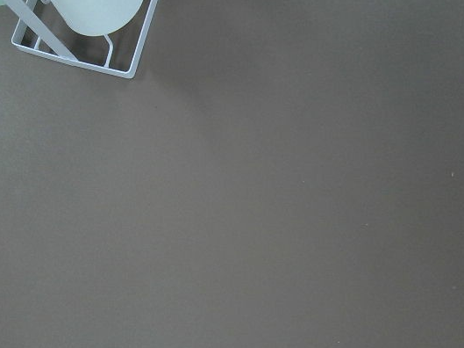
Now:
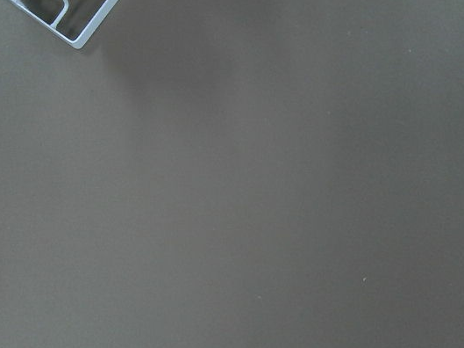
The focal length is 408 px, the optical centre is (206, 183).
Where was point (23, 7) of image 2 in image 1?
[76, 61]
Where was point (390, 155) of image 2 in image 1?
[429, 62]
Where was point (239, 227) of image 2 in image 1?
[324, 171]
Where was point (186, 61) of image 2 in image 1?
[224, 53]
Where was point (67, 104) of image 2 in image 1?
[139, 125]
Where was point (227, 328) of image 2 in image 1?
[349, 261]
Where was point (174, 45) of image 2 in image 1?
[209, 44]
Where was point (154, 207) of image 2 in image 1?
[245, 182]
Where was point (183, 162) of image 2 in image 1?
[254, 135]
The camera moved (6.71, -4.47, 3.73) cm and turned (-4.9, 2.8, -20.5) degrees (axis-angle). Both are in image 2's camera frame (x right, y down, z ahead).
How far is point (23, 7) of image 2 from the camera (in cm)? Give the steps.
In image 1: (76, 61)
Lens distortion: small
Without the rotation = (76, 61) rotated by (4.9, -2.8, 20.5) degrees = (109, -23)
Parallax in x = 109 − 23 = 86 px
Pixels from centre = 109 − 206 = -97 px
Depth = (focal length × move right − pixels from centre × move ahead) ÷ parallax = (408 × 6.71 − (-97) × 3.73) ÷ 86 = (2737.68 − (-361.81)) ÷ 86 = 3099.49 ÷ 86 = 36.0 cm
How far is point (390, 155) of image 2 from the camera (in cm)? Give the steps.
In image 1: (429, 62)
Lens distortion: small
Without the rotation = (429, 62) rotated by (4.9, -2.8, 20.5) degrees = (442, 111)
Parallax in x = 442 − 390 = 52 px
Pixels from centre = 442 − 206 = 236 px
Depth = (focal length × move right − pixels from centre × move ahead) ÷ parallax = (408 × 6.71 − 236 × 3.73) ÷ 52 = (2737.68 − 880.28) ÷ 52 = 1857.4 ÷ 52 = 35.7 cm
